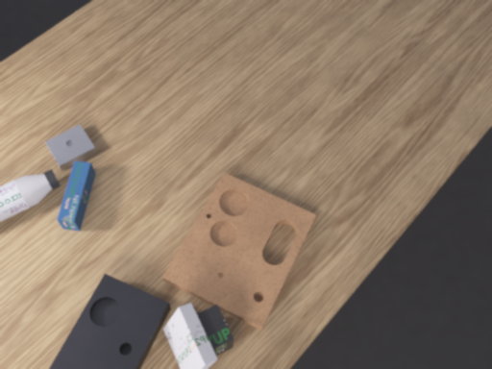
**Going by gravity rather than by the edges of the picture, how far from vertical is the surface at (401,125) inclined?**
90°

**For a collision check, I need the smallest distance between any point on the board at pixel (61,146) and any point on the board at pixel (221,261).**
0.203 meters

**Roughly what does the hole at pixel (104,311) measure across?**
0.040 meters

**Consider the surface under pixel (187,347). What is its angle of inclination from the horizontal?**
68°

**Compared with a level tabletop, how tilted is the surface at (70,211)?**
1°

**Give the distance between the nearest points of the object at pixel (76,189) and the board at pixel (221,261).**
0.149 meters

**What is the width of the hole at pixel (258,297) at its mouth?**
0.015 meters

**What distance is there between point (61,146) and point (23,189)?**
0.101 meters

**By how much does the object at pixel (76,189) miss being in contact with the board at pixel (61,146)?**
0.017 meters

